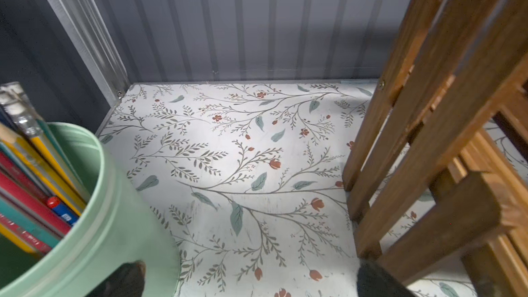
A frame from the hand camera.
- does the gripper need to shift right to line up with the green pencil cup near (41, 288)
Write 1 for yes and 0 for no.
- 0
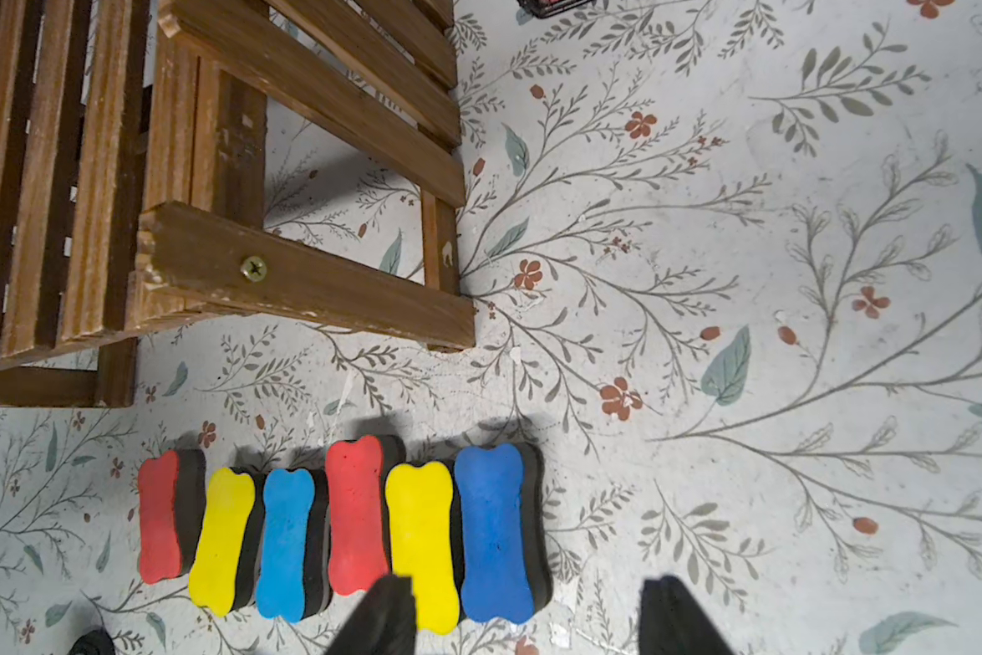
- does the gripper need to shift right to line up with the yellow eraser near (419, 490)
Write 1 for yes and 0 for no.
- 0
